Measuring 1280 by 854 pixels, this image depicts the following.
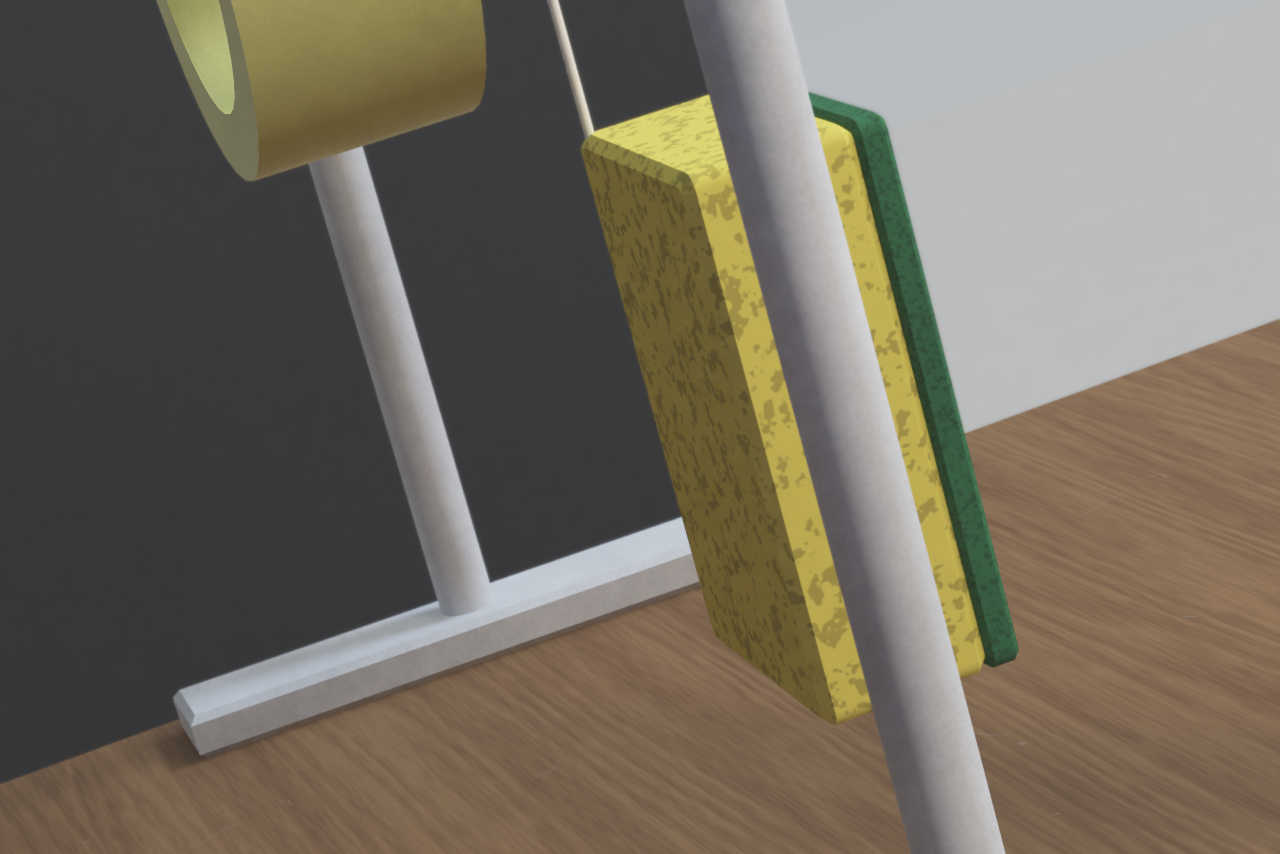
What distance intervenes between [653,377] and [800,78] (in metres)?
0.134

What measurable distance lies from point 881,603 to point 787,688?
0.090 metres

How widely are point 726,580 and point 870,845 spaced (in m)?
0.132

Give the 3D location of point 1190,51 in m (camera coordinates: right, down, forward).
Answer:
(0.743, -0.507, 5.072)

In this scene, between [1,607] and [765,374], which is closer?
[765,374]

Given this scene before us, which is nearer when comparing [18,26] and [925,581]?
[925,581]

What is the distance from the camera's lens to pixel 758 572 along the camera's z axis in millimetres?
656

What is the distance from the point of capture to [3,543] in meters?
1.756

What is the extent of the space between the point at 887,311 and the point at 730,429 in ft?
0.111

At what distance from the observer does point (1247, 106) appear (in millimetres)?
4658

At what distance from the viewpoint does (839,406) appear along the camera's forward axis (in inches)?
22.35

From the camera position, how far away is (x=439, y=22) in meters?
0.733

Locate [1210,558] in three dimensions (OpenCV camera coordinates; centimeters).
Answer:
(13.8, 3.2, 91.0)

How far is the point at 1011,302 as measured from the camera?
13.283 ft

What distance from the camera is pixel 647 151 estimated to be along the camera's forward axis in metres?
0.649

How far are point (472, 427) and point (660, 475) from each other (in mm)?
101

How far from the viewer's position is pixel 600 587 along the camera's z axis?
3.239 ft

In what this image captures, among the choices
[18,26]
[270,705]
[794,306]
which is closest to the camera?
[794,306]

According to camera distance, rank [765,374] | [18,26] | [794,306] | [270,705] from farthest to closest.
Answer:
[18,26] → [270,705] → [765,374] → [794,306]

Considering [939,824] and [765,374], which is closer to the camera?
[939,824]

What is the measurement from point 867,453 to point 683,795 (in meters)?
0.293

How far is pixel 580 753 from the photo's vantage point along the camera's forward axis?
2.941 feet

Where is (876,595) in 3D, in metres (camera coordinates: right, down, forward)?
(0.036, 0.026, 0.576)
